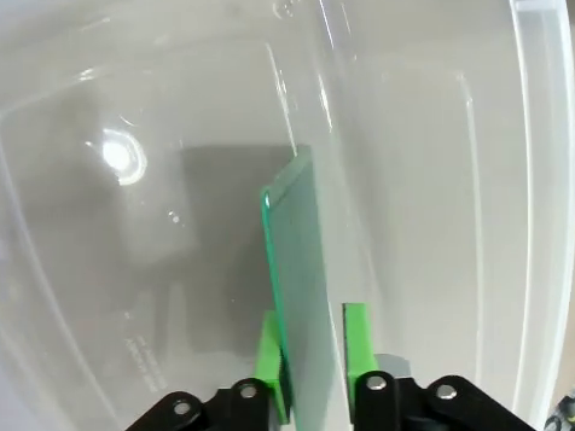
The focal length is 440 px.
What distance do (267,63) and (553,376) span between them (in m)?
0.18

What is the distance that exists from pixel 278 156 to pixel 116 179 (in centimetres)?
6.7

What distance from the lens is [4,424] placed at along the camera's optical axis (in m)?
0.15

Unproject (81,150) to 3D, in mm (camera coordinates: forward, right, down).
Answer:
(146, -75, -23)

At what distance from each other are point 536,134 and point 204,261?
0.441ft

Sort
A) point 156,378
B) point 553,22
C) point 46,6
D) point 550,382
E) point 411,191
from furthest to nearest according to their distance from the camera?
1. point 411,191
2. point 156,378
3. point 550,382
4. point 46,6
5. point 553,22

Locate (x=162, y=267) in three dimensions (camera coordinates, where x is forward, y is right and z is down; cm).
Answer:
(17.1, -5.0, 2.1)

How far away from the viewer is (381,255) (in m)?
0.22

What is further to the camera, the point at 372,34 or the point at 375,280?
the point at 375,280

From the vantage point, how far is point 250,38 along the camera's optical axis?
0.540 ft

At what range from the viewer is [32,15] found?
124 mm

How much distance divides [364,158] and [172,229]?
95 millimetres

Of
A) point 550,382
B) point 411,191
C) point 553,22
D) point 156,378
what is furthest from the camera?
point 411,191

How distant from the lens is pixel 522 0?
0.350 ft

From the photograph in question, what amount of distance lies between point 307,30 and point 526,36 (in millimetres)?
93

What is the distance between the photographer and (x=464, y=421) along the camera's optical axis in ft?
0.29

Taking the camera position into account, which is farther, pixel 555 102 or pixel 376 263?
pixel 376 263

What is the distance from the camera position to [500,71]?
126 millimetres

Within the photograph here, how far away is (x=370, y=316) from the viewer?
22.9cm

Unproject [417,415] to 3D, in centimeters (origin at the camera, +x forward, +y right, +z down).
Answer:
(9.5, 3.1, 4.9)

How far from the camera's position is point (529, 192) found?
135mm

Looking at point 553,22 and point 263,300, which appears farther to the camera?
point 263,300
